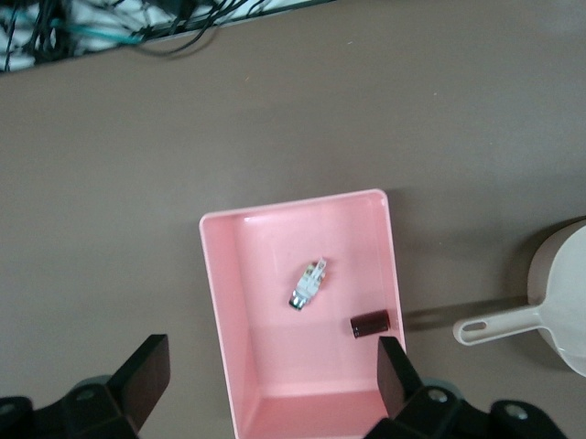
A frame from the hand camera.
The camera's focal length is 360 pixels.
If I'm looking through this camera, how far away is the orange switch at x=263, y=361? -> The camera can't see the orange switch from here.
Find a black block. Give the pixel, then the depth in inches. -> x=369, y=324, 20.4 in
